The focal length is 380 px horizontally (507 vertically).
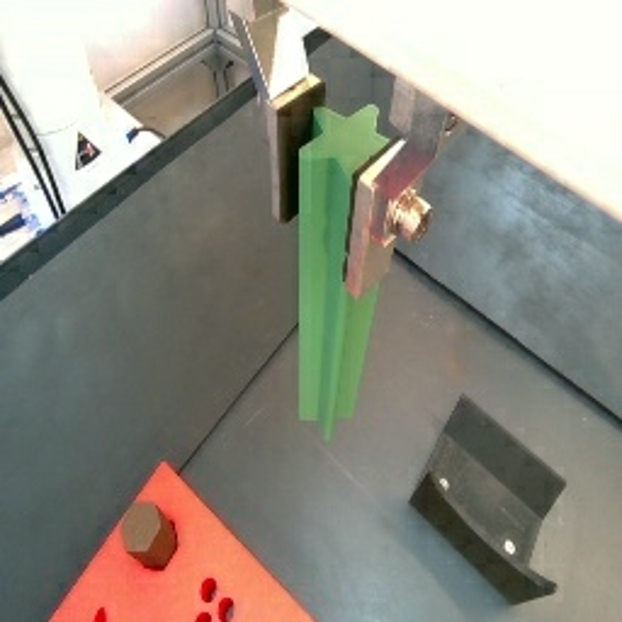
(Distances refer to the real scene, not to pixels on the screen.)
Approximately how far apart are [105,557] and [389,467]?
0.292 m

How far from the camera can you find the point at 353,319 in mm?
169

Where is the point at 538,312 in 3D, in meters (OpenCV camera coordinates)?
(0.300, -0.002, 0.484)

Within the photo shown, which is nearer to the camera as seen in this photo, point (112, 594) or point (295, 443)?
point (112, 594)

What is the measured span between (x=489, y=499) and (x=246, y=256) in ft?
1.121

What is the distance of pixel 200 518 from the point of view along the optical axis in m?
0.355

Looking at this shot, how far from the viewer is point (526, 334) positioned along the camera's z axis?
1.615 feet

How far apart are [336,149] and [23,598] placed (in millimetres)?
407

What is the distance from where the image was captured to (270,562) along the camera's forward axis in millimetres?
385

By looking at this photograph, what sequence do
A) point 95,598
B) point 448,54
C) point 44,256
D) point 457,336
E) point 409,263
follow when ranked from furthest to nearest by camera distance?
point 409,263
point 457,336
point 44,256
point 95,598
point 448,54

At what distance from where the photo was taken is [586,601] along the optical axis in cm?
37.5

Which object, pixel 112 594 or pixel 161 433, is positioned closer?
pixel 112 594

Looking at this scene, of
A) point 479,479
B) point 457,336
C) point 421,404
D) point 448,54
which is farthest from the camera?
point 457,336

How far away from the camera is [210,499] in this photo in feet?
1.346

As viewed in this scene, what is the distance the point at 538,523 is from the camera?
39.8 cm

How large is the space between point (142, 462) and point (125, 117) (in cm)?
50.5

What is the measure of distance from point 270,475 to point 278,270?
18.7 centimetres

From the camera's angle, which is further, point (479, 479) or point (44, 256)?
point (479, 479)

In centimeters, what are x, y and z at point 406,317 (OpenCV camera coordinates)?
(14.1, 0.3, 52.1)

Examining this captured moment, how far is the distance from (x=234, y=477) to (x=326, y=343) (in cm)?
28.5

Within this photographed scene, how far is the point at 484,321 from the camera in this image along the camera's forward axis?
0.520 m

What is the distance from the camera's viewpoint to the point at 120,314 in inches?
14.93

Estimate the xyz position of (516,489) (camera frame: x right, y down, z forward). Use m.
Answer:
(0.231, 0.143, 0.410)
